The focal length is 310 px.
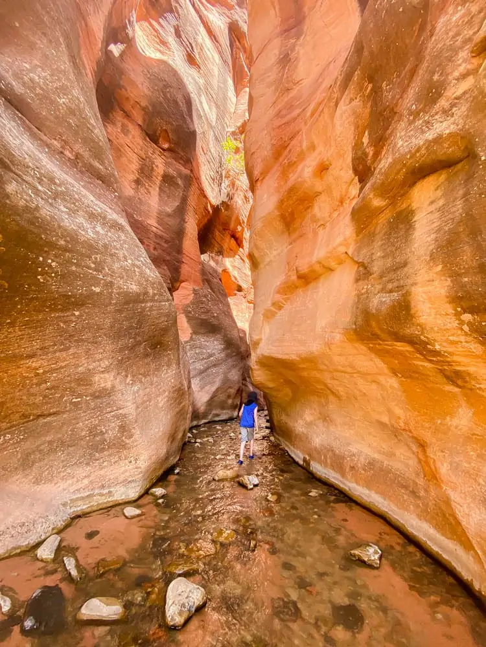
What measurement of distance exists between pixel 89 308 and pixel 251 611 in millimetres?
3268

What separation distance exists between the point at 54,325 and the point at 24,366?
51 centimetres

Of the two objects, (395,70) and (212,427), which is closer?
(395,70)

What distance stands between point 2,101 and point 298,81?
4608 mm

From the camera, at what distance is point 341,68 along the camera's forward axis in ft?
13.3

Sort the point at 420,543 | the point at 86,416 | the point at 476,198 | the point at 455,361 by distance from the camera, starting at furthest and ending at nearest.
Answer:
the point at 86,416 > the point at 420,543 > the point at 455,361 > the point at 476,198

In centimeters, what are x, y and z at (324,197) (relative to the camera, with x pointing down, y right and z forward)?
(-185, 119, 450)

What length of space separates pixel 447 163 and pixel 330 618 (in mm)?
3550

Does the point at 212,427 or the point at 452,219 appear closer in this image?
the point at 452,219

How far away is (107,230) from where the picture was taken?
399 centimetres

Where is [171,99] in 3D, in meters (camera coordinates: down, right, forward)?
(-5.98, -1.91, 8.18)

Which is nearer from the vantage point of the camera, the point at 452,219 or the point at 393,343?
the point at 452,219

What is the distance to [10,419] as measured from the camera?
125 inches

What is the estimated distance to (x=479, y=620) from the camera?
219 cm

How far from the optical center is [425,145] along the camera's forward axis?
2.50 metres

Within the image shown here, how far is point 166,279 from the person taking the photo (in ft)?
27.0

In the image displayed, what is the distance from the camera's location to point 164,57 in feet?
28.0

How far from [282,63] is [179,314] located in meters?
6.01

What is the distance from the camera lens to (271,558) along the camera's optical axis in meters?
2.87

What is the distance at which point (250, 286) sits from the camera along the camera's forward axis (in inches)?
635

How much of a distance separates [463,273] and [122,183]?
7346 millimetres

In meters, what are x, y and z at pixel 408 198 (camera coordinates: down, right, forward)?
(-1.16, 1.53, 2.83)

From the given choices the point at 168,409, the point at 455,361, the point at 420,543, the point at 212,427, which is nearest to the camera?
the point at 455,361
